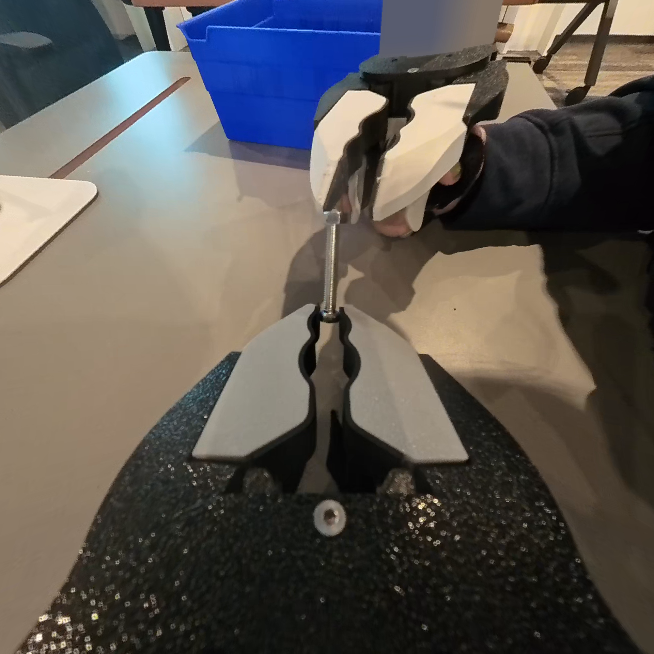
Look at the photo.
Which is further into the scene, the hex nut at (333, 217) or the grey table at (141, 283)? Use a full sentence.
Of the two, the hex nut at (333, 217) and the grey table at (141, 283), the farther is the grey table.
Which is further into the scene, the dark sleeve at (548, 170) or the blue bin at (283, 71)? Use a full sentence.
Of the two, the dark sleeve at (548, 170) and the blue bin at (283, 71), the farther is the blue bin.
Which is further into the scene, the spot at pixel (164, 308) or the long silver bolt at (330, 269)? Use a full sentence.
Of the two, the spot at pixel (164, 308) and the long silver bolt at (330, 269), the farther is the spot at pixel (164, 308).
